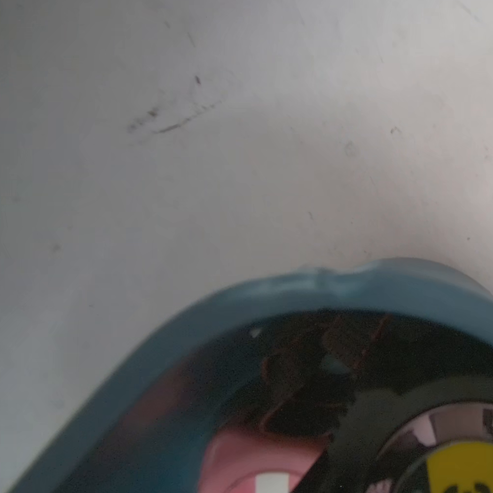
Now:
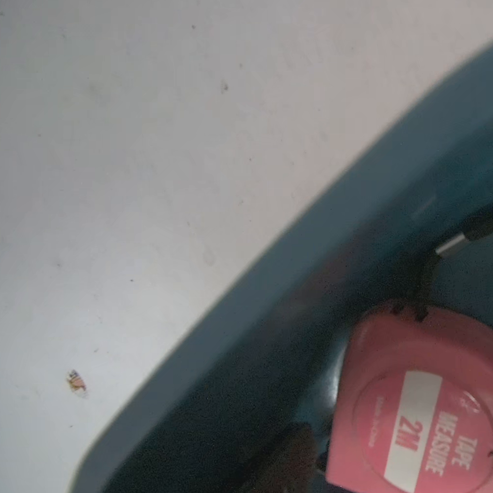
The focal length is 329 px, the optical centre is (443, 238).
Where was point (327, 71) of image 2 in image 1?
[158, 214]
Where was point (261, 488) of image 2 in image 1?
on the gripper
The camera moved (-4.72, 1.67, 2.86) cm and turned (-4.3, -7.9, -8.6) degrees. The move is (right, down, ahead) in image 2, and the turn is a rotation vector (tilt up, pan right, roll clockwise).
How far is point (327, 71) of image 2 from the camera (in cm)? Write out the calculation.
In image 1: (158, 214)
Lens distortion: small, but non-square pixels can throw off triangulation
Estimated depth ~ 10.1 cm
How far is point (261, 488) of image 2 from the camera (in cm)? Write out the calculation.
In image 1: it moves with the camera, so can't triangulate
Estimated depth ~ 7.1 cm
